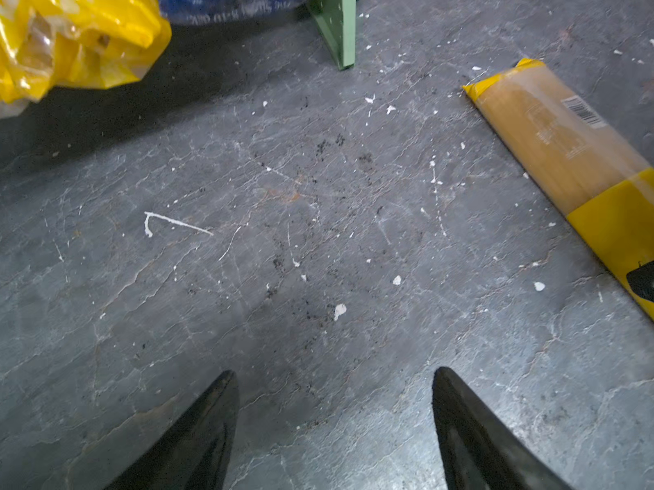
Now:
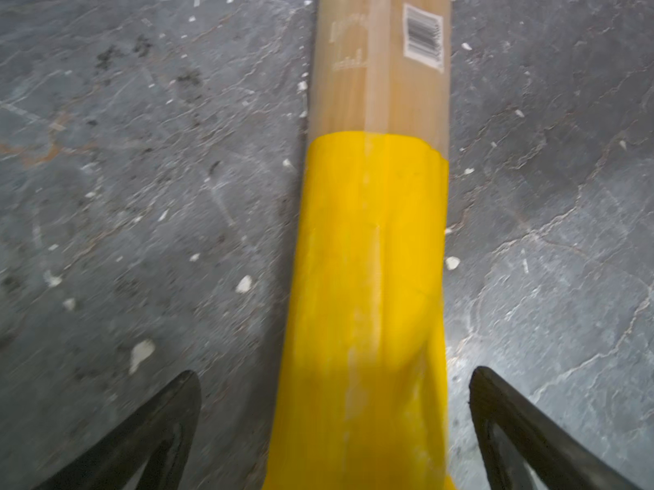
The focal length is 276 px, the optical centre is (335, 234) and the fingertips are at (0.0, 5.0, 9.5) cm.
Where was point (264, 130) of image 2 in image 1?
[409, 189]
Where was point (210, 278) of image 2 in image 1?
[377, 273]
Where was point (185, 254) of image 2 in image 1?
[363, 258]
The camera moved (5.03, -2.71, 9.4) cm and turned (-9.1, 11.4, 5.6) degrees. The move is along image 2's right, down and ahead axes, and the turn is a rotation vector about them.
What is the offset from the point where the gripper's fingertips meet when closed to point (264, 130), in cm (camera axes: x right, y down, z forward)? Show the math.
Match in image 1: (409, 189)
Lens distortion: small
With the camera's turn undone = (409, 189) rotated by (9.1, -11.4, -5.6) degrees = (347, 140)
Shift in x = 347 - 264 = 83 px
Pixels from centre = 347 - 335 = 12 px
Depth = (focal length · move right - pixels from centre · move ahead) / shift = (276 · 5.03 - 12 · 9.4) / 83 = (1388.28 - 112.8) / 83 = 1275.48 / 83 = 15.4 cm
Right of the camera ≈ -4.0 cm
Down from the camera ≈ -5.4 cm
From the fingertips = (right, down, depth) - fingertips = (-4.0, -5.4, 15.4) - (0.0, 5.0, 9.5) = (-4.0, -10.4, 5.9) cm
If I closed now, would that point be between the fingertips? no
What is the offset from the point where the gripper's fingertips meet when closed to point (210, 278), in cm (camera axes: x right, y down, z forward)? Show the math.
Match in image 1: (377, 273)
Lens distortion: small
With the camera's turn undone = (377, 273) rotated by (9.1, -11.4, -5.6) degrees = (323, 227)
Shift in x = 323 - 210 = 113 px
Pixels from centre = 323 - 335 = -12 px
Depth = (focal length · move right - pixels from centre · move ahead) / shift = (276 · 5.03 - (-12) · 9.4) / 113 = (1388.28 - (-112.8)) / 113 = 1501.08 / 113 = 13.3 cm
Right of the camera = (x - centre x) · depth / focal length = (210 - 335) · 13.3 / 276 = -6.0 cm
Down from the camera = (y - centre y) · depth / focal length = (278 - 234) · 13.3 / 276 = 2.1 cm
From the fingertips = (right, down, depth) - fingertips = (-6.0, 2.1, 13.3) - (0.0, 5.0, 9.5) = (-6.0, -2.9, 3.8) cm
If I closed now, would that point be between the fingertips? no
